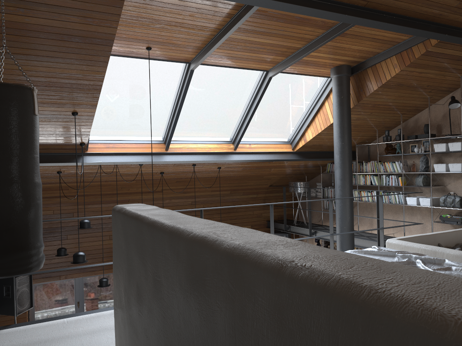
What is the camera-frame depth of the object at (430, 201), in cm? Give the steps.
Edge pixels: (419, 201), (439, 201)
Actual size across the view ≈ 34.8 cm
Size in the image = 439 - 419 = 20 px
Focal length ≈ 400 px
Depth = focal length * actual size / size in the image = 400 * 34.8 / 20 = 696.0 cm
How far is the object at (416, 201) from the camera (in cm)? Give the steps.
Edge pixels: (406, 198), (425, 198)
Actual size across the view ≈ 34.2 cm
Size in the image = 425 - 406 = 19 px
Depth = focal length * actual size / size in the image = 400 * 34.2 / 19 = 720.0 cm
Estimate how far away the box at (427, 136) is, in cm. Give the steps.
Edge pixels: (417, 136), (435, 135)
Actual size across the view ≈ 31.8 cm
Size in the image = sqrt((435 - 417)^2 + (136 - 135)^2) = 18 px
Depth = focal length * actual size / size in the image = 400 * 31.8 / 18 = 706.7 cm
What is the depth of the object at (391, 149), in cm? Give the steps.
Edge pixels: (385, 145), (399, 145)
Actual size across the view ≈ 26.5 cm
Size in the image = 399 - 385 = 14 px
Depth = focal length * actual size / size in the image = 400 * 26.5 / 14 = 757.1 cm
